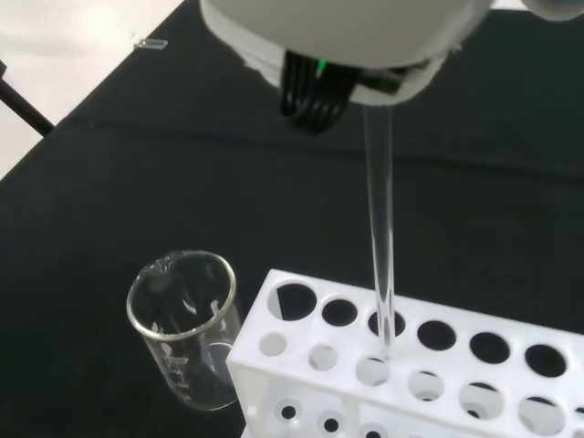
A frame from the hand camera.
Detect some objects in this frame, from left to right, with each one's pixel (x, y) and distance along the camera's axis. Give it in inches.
- small clear glass piece: [146, 43], 31.6 in
- clear glass beaker: [182, 305], 15.1 in
- white plastic test tube rack: [302, 363], 12.2 in

